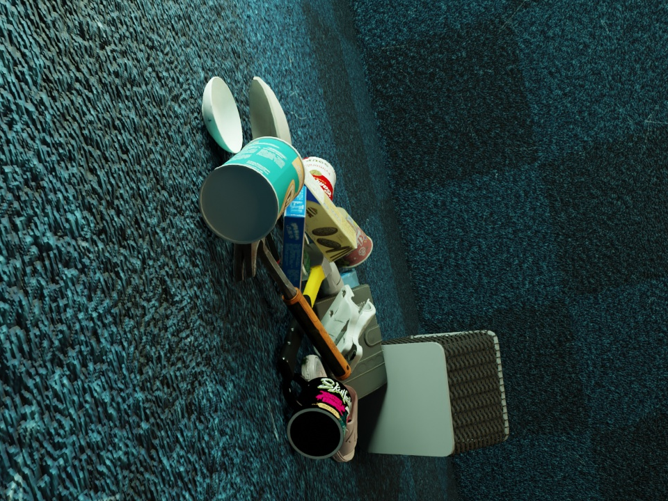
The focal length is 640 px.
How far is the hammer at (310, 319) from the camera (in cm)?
105.2
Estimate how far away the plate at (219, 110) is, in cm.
86.6
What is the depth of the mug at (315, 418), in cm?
94.7
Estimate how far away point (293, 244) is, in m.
0.977
